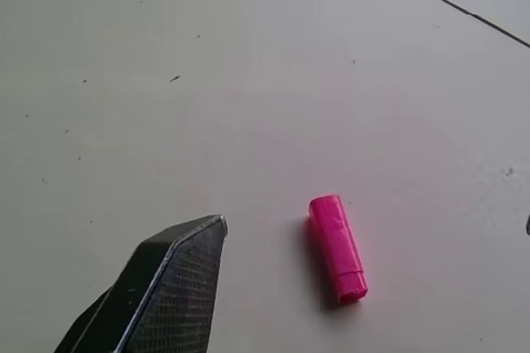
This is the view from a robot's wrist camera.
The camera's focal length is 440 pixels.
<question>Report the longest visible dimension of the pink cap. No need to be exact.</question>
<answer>0.04 meters</answer>
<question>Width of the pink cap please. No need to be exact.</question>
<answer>0.01 meters</answer>
